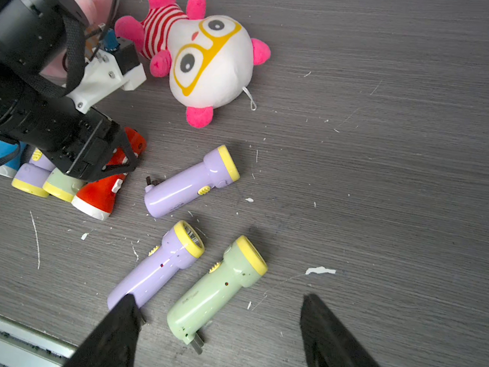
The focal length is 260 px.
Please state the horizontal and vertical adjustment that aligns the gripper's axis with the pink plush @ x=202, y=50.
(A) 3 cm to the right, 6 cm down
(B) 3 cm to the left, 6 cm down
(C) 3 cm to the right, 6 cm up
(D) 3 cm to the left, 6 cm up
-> (D)
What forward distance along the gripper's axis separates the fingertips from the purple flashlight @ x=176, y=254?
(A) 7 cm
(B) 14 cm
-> (B)
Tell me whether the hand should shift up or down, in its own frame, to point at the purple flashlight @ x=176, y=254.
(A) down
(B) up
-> (A)
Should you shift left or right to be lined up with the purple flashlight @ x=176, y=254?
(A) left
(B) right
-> (A)
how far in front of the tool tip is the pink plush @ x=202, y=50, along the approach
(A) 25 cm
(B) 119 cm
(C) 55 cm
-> (A)
